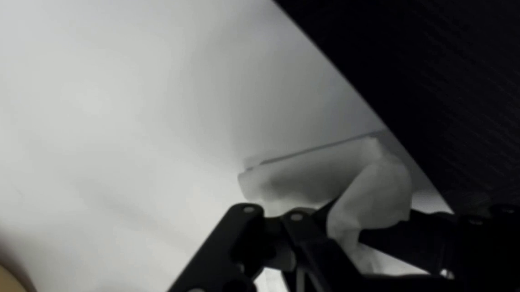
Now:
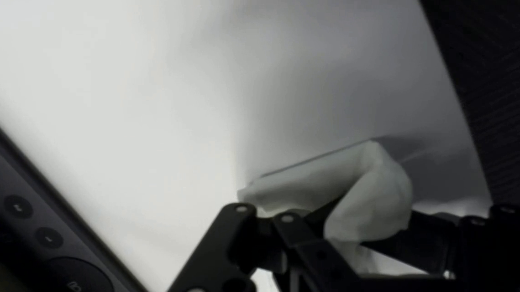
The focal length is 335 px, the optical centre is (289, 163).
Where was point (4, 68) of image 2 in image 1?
out of view
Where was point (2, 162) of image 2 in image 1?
out of view
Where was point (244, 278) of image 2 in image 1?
on the gripper
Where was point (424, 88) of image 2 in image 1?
out of view
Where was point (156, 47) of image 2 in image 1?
out of view
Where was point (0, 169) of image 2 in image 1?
out of view
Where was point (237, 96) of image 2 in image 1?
out of view
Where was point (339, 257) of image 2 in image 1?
on the gripper
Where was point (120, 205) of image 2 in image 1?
out of view
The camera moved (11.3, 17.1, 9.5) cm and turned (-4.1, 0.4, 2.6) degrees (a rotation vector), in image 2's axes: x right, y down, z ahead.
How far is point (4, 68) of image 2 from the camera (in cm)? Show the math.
In image 1: out of view, so can't triangulate
Depth by eye ~ 13.5 cm
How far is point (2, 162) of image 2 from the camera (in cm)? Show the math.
In image 1: out of view, so can't triangulate
Depth by eye ~ 14.7 cm
